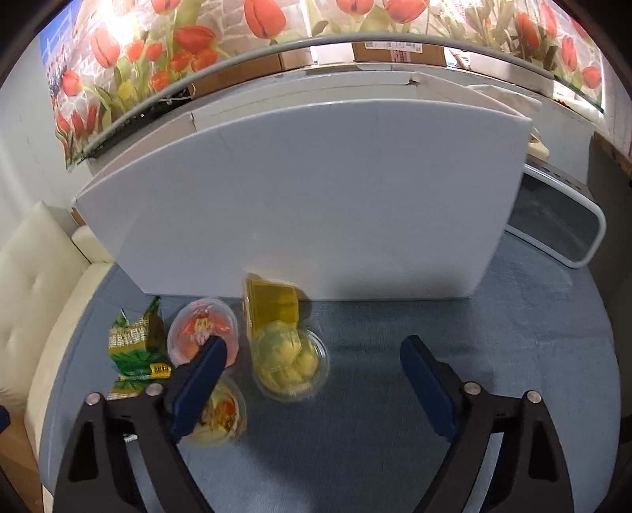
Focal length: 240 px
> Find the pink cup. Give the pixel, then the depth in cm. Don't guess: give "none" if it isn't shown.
x=202, y=330, 12.7 centimeters
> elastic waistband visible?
No
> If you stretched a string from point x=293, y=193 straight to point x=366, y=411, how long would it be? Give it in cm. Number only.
11.4
